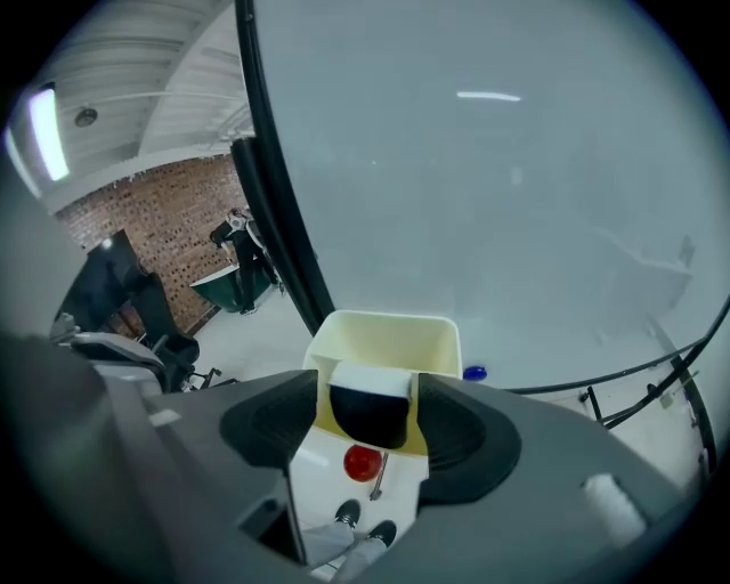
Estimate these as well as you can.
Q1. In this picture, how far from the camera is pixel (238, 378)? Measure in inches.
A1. about 51.6in

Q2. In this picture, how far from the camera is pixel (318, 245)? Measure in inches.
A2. about 5.3in

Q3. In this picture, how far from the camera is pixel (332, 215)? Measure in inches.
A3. about 4.6in

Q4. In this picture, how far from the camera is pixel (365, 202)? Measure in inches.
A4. about 4.1in

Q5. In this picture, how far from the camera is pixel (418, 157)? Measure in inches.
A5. about 3.1in

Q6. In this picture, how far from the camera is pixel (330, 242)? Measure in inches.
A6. about 5.1in

